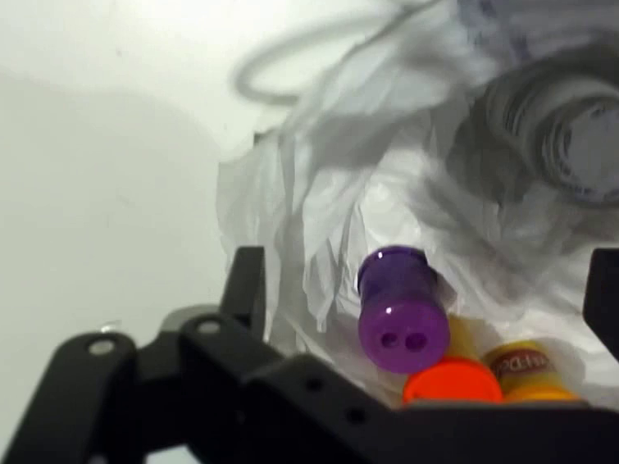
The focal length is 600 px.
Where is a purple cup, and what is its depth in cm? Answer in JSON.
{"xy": [402, 330], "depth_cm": 29.5}
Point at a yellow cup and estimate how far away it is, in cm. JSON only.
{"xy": [521, 366], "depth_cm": 33.7}
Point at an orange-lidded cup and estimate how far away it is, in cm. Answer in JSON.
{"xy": [452, 380], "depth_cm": 30.7}
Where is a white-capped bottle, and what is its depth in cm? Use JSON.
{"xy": [603, 150], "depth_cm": 22.8}
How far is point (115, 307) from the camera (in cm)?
36.8
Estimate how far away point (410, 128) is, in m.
0.31
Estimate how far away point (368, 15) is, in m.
0.30
